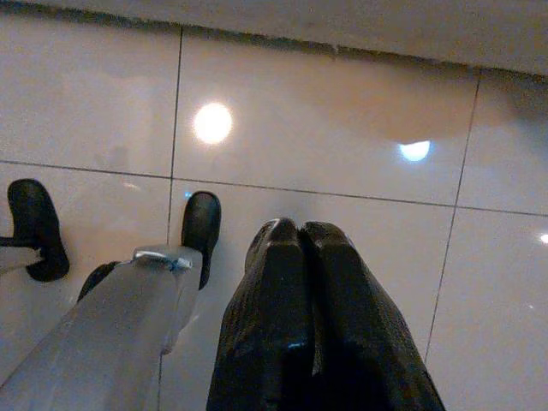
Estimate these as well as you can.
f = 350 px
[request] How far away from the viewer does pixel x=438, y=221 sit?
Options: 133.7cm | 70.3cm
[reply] 70.3cm
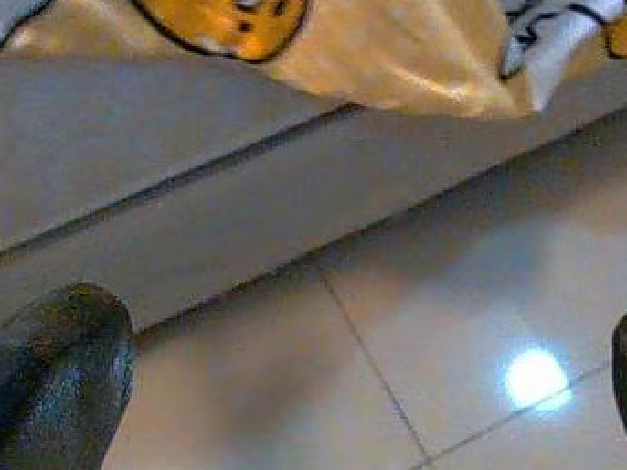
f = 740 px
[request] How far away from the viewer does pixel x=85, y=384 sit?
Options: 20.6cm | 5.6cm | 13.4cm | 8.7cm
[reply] 8.7cm
